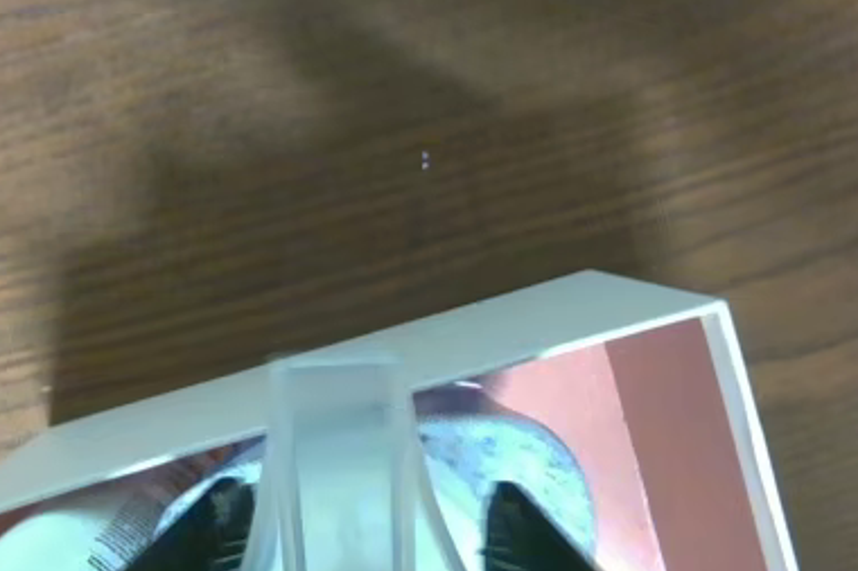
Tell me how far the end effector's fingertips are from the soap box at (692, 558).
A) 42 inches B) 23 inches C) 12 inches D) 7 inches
D
